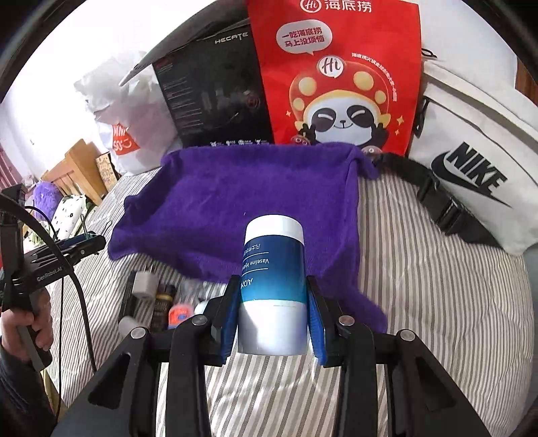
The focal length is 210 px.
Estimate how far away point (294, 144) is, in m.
0.32
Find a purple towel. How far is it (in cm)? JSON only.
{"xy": [189, 219], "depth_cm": 28.3}
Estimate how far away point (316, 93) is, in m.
0.24
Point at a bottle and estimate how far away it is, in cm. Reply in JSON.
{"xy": [271, 323], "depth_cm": 8.4}
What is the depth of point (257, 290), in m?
0.09
